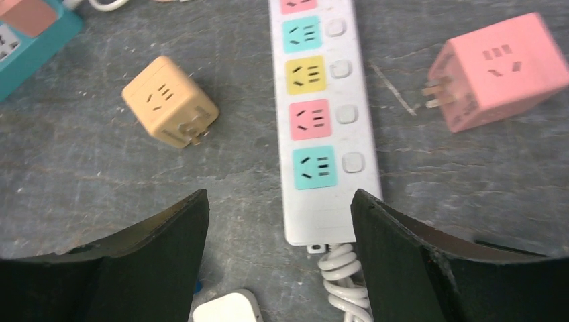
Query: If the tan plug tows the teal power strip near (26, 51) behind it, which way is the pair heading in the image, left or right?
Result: right
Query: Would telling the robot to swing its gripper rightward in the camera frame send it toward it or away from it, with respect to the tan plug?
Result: away from it
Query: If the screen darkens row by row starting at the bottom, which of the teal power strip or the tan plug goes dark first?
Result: the tan plug
